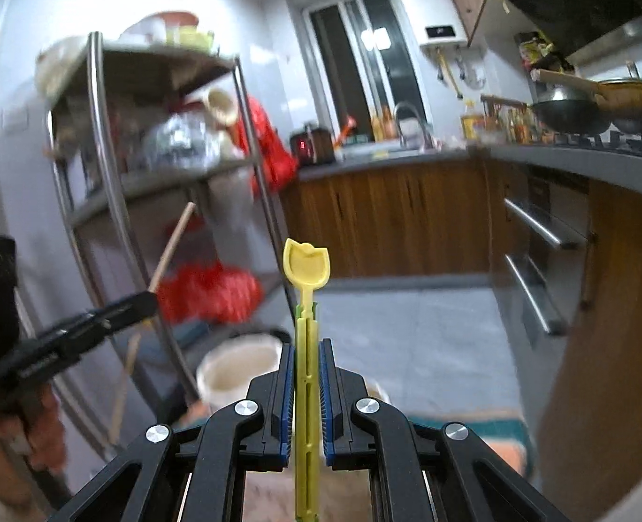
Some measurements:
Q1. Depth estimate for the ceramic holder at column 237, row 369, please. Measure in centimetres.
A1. around 25.4 centimetres

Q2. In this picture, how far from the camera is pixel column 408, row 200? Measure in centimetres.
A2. around 149.0 centimetres

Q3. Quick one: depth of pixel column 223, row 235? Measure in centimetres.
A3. around 125.4 centimetres

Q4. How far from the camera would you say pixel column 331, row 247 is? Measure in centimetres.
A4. around 176.0 centimetres

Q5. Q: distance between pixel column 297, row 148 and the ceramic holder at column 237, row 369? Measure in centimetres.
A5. around 164.8 centimetres

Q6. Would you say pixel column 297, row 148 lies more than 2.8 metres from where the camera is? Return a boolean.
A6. false

